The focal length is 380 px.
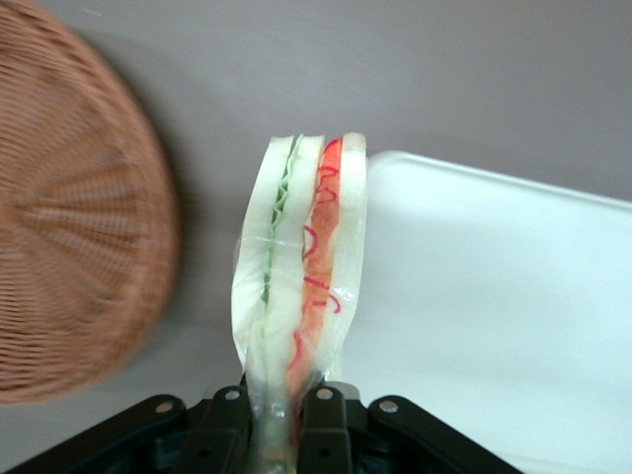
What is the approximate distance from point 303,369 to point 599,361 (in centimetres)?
33.0

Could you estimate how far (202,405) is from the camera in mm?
118

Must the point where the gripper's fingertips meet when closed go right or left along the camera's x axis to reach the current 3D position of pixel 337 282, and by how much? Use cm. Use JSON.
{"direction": "right", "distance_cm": 1.9}

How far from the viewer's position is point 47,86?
269mm

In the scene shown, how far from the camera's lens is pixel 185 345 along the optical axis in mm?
334

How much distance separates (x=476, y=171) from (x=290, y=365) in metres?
0.233

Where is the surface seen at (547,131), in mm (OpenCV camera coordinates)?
(173, -83, 287)

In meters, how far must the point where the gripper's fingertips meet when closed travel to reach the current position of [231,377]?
0.202

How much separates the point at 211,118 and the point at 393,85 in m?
0.137

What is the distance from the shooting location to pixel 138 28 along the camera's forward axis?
27.2cm

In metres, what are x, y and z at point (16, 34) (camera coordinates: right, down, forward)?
(-0.187, -0.129, 0.237)

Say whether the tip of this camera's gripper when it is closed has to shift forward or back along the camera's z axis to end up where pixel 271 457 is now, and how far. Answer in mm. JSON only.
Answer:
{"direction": "back", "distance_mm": 51}

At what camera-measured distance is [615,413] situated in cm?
34.5

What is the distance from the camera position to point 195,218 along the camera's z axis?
0.305 m

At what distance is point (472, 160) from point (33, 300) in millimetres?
371

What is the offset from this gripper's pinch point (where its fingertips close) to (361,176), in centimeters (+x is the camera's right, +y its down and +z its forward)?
(3.1, -8.1, 0.5)

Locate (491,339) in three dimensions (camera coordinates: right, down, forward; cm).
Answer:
(14.9, 8.4, 32.9)

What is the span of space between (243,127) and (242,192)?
0.159 ft

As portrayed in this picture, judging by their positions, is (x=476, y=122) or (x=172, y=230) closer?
(x=172, y=230)

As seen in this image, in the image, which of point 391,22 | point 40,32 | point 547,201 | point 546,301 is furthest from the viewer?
point 546,301

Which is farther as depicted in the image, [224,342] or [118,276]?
[224,342]

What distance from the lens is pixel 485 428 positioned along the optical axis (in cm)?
35.2

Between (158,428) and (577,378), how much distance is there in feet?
1.204

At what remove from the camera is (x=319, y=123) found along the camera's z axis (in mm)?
288

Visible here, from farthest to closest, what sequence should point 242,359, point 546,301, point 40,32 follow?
point 546,301, point 40,32, point 242,359

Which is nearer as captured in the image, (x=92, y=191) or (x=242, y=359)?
(x=242, y=359)

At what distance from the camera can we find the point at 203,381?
0.343 metres
